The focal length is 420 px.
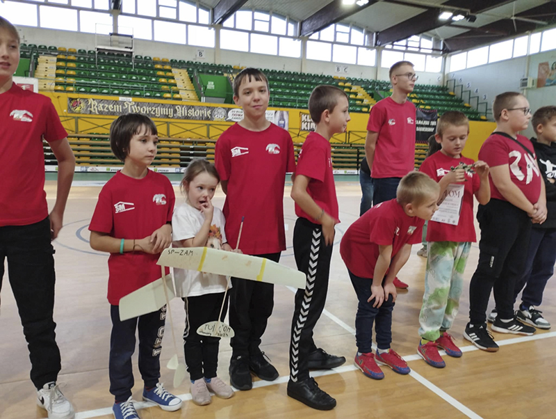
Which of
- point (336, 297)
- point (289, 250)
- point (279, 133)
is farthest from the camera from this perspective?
point (289, 250)

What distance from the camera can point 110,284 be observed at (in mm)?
1715

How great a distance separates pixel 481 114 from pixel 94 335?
20696mm

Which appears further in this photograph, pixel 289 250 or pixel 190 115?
pixel 190 115

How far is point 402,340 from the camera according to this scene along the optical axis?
2602 mm

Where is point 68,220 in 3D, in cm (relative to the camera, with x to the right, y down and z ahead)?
(-298, 15, 592)

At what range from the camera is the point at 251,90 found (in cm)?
189

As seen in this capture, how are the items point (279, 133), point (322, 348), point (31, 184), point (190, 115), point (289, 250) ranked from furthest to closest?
1. point (190, 115)
2. point (289, 250)
3. point (322, 348)
4. point (279, 133)
5. point (31, 184)

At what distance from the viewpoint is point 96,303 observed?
3.02m

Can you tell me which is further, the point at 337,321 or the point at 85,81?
the point at 85,81

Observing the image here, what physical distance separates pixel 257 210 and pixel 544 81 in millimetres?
19112

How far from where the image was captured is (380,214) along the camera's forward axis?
2051 mm

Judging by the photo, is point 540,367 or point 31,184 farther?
point 540,367

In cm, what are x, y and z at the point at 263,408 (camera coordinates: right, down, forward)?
(-6, 87, 183)

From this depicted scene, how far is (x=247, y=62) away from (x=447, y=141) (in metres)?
17.6

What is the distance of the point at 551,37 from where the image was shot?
655 inches

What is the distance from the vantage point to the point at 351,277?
88.9 inches

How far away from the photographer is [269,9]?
1880 cm

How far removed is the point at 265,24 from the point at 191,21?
11.1ft

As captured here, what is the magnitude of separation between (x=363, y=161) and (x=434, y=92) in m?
18.5

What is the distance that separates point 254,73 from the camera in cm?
191

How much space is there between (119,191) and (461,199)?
178 cm

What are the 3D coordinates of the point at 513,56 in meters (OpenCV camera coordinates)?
(10.35, -6.69, 18.30)
